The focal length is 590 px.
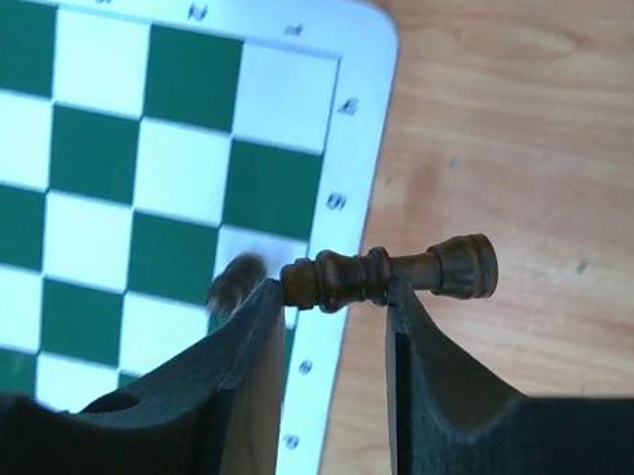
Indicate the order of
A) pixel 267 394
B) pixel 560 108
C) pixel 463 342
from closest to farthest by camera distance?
1. pixel 267 394
2. pixel 560 108
3. pixel 463 342

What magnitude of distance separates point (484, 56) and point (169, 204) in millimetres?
137

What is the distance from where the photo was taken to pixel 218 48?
0.226 metres

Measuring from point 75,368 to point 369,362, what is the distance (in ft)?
0.427

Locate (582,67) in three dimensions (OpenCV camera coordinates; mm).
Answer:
(99, -63, 209)

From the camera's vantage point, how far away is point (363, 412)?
0.256 m

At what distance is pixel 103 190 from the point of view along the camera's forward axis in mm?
247

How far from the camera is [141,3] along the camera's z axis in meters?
0.226

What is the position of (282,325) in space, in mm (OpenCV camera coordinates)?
(-7, 18, 122)

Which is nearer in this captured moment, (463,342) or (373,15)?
(373,15)

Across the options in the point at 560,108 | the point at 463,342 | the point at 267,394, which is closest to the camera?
the point at 267,394

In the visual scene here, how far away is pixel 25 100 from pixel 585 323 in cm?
24.3

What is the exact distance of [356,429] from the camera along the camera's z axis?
259mm

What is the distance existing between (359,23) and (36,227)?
0.158 m

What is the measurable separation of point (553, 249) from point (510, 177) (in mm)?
34

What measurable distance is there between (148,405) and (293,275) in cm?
7.3

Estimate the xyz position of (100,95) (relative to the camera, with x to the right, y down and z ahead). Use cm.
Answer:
(-8.5, -5.6, 23.7)

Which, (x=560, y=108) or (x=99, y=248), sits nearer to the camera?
(x=560, y=108)

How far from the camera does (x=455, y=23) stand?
0.212m

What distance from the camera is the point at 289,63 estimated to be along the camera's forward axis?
224mm

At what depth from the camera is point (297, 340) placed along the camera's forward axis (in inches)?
9.88

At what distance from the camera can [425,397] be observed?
0.242 feet

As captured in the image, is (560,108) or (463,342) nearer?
(560,108)
